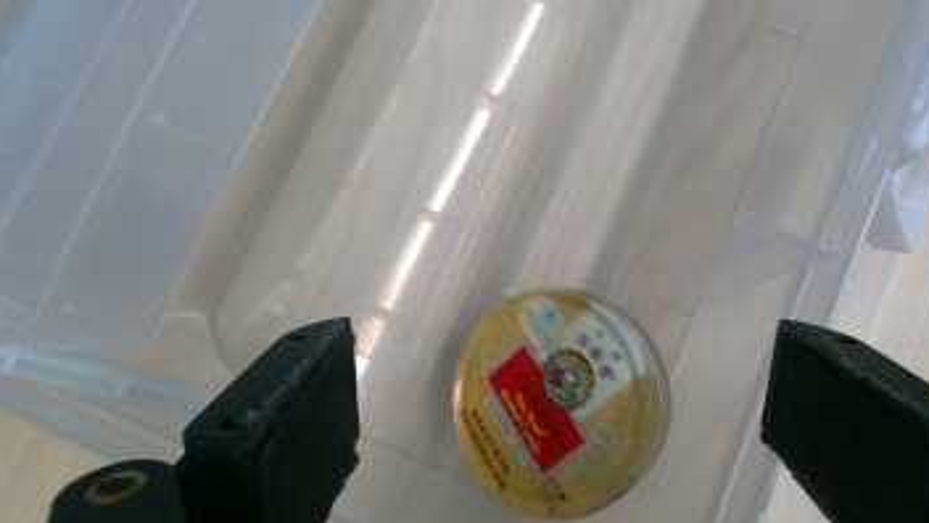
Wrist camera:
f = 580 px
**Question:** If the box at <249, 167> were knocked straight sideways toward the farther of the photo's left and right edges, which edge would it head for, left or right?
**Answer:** Right

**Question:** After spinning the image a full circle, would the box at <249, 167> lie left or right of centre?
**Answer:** Left

